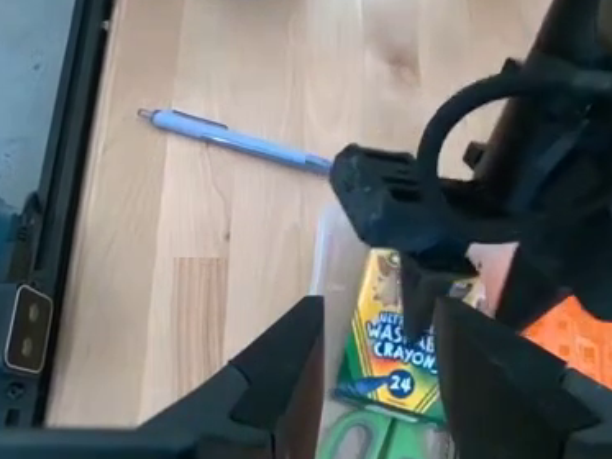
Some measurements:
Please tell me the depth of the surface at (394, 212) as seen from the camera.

193 mm

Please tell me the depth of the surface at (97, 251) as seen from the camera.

345 mm

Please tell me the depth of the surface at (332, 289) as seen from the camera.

352 mm

